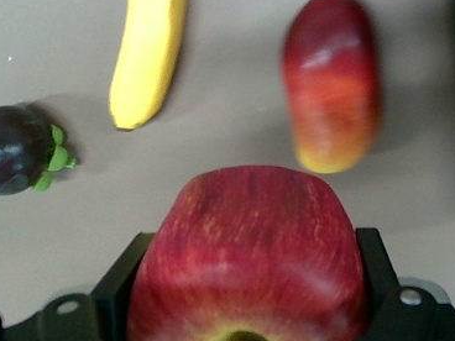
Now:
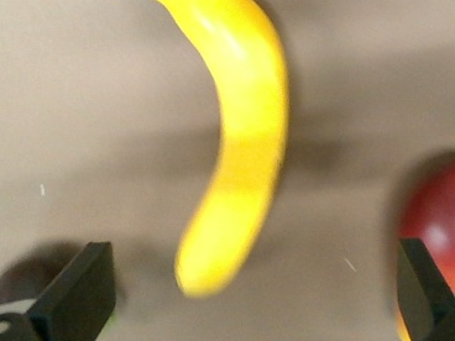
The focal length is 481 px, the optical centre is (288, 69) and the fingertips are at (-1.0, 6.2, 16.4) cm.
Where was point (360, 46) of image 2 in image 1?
out of view
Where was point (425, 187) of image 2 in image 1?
[299, 19]
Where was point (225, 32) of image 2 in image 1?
out of view
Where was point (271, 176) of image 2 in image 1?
[170, 18]
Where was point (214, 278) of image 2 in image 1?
[139, 110]
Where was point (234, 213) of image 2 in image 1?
[145, 53]
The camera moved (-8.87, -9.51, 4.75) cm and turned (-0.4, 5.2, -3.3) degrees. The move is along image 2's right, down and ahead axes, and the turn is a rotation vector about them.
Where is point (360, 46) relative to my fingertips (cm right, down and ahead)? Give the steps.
Same point in image 1: out of view, so can't triangulate
Estimated depth: about 26.3 cm
Right of the camera = (x - centre x) * depth / focal length = (360 - 288) * 26.3 / 481 = 3.9 cm
Down from the camera = (y - centre y) * depth / focal length = (46 - 69) * 26.3 / 481 = -1.3 cm
Offset = (right, down, depth) - fingertips = (3.9, -1.3, 26.3) - (-1.0, 6.2, 16.4) = (4.9, -7.5, 9.9) cm
If I closed now, would that point be between the fingertips? no
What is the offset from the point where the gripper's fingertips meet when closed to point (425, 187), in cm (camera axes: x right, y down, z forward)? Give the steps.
Same point in image 1: (299, 19)
Lens distortion: small
With the camera's turn undone = (299, 19) rotated by (0.4, -5.2, 3.3) degrees = (258, 15)
Disparity in y = 15 - 187 = -172 px
Pixels from centre = 15 - 69 = -54 px
Depth = (focal length * move down - pixels from centre * move ahead) / disparity = (481 * (-9.51) - (-54) * 4.75) / (-172) = (-4574.31 - (-256.5)) / (-172) = -4317.81 / (-172) = 25.1 cm
Right of the camera = (x - centre x) * depth / focal length = (425 - 288) * 25.1 / 481 = 7.1 cm
Down from the camera = (y - centre y) * depth / focal length = (187 - 69) * 25.1 / 481 = 6.2 cm
Offset = (right, down, depth) - fingertips = (7.1, 6.2, 25.1) - (-1.0, 6.2, 16.4) = (8.1, 0.0, 8.7) cm
If I closed now, would that point be between the fingertips? no
